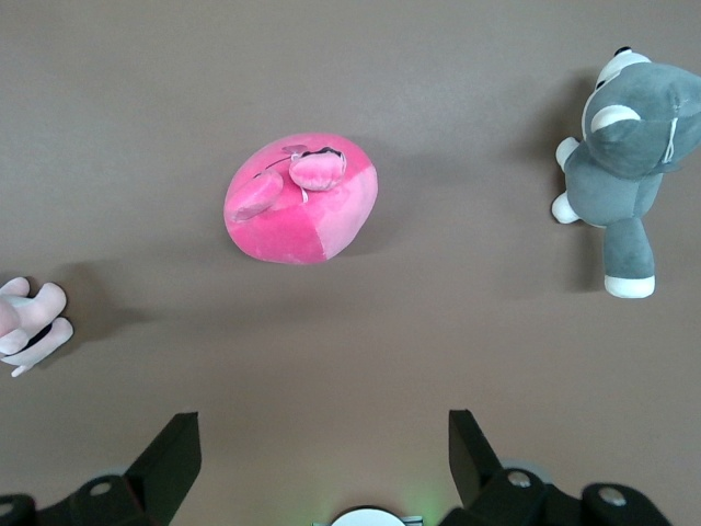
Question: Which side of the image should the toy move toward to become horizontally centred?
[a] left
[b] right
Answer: b

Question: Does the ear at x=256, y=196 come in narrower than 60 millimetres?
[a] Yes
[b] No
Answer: a

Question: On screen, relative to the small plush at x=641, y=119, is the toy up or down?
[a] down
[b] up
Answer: a

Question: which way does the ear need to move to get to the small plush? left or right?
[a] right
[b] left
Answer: a

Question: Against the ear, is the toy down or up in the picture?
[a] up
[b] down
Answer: b

